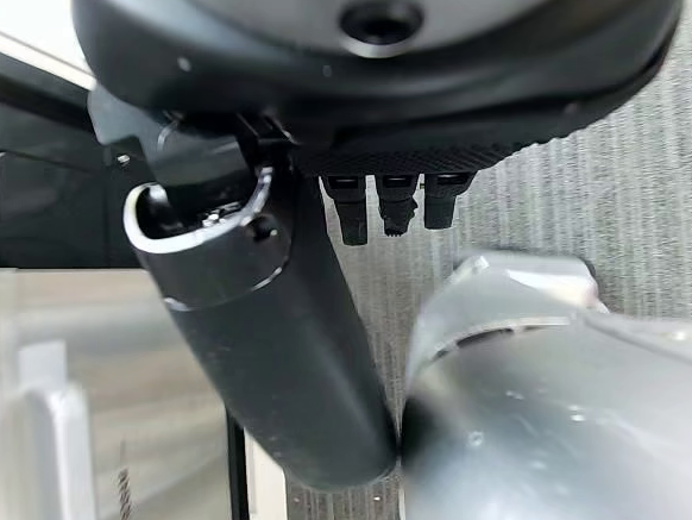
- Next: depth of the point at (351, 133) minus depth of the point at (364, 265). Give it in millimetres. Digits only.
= -623
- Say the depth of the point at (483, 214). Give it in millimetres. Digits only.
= 614
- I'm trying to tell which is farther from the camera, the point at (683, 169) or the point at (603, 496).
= point at (683, 169)
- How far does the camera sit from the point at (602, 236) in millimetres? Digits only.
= 555
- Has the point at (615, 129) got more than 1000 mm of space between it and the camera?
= no
